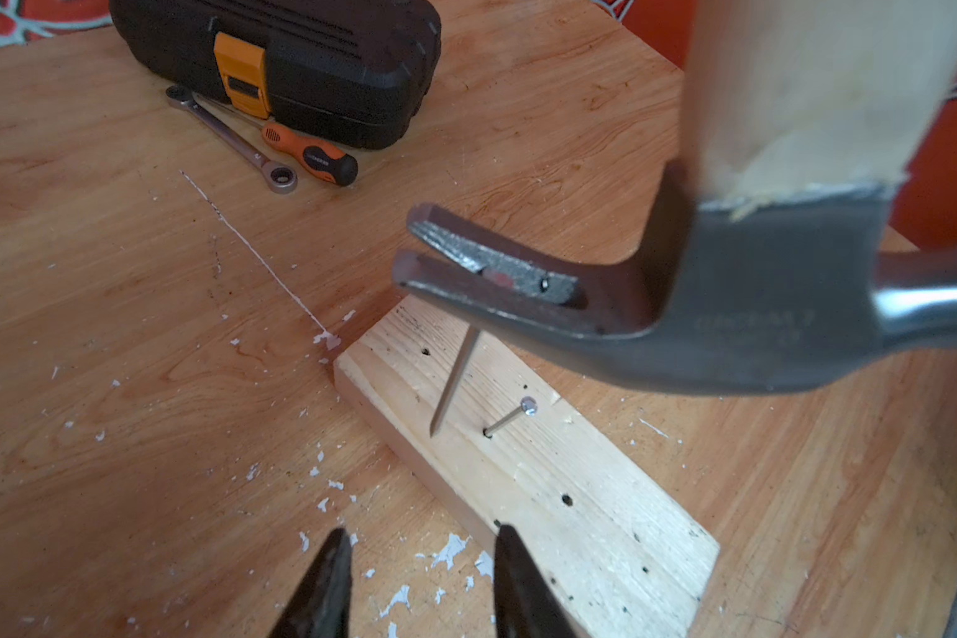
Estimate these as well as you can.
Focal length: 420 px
<question>Going 0.096 metres along the direction the fingers point: short of the pale wooden block at (x=563, y=517) still? Answer yes or no.</question>
<answer>no</answer>
<question>Should the hand be moved left or right to match up with the pale wooden block at (x=563, y=517)?</question>
<answer>right</answer>
